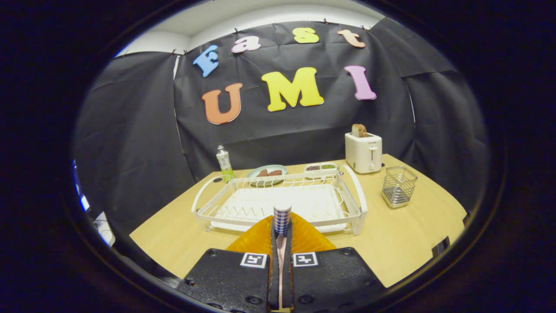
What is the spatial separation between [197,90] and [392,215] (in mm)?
1314

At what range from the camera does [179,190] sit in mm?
794

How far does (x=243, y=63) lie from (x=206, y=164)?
896 mm

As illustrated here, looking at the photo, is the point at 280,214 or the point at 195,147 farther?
the point at 195,147

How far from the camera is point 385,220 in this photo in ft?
0.80

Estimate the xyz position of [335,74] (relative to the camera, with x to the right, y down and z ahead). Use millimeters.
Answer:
(347, -627, 686)

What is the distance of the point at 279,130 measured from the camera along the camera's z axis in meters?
0.84

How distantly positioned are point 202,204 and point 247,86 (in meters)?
0.81

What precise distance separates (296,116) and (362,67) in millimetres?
658

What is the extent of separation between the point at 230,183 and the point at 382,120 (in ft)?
3.26

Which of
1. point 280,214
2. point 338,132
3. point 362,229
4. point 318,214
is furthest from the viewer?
point 338,132

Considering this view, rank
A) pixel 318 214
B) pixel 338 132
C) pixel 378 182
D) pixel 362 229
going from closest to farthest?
pixel 362 229, pixel 318 214, pixel 378 182, pixel 338 132

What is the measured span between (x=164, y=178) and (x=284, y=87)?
1.05 meters

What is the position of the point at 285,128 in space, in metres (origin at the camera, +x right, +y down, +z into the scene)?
(0.019, -0.220, 0.832)

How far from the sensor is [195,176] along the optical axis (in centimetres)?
95.4

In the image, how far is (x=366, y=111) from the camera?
734 mm

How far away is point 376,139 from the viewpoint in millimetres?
469

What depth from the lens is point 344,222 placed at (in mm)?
230

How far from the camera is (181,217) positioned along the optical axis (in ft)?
1.25

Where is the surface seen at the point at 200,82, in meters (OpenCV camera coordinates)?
(-0.621, -0.675, 0.756)

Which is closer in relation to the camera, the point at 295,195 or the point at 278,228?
the point at 278,228

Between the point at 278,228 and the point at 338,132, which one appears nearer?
the point at 278,228

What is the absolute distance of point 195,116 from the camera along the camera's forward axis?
0.84 meters
